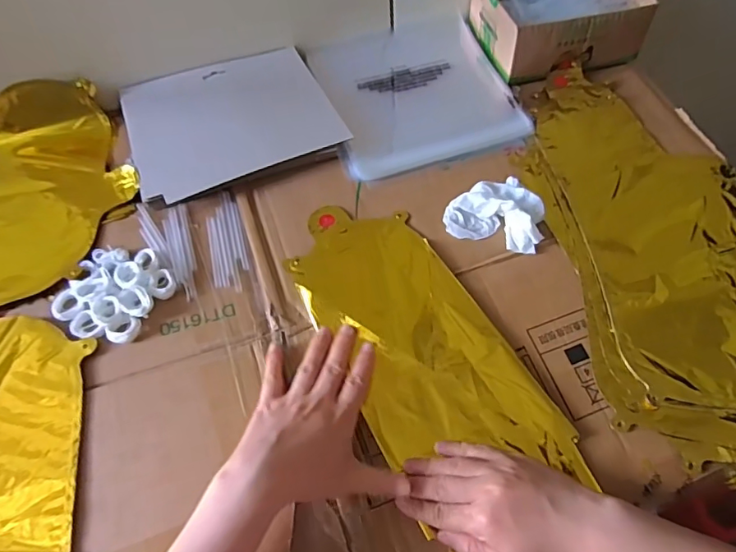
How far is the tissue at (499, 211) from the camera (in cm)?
48.9
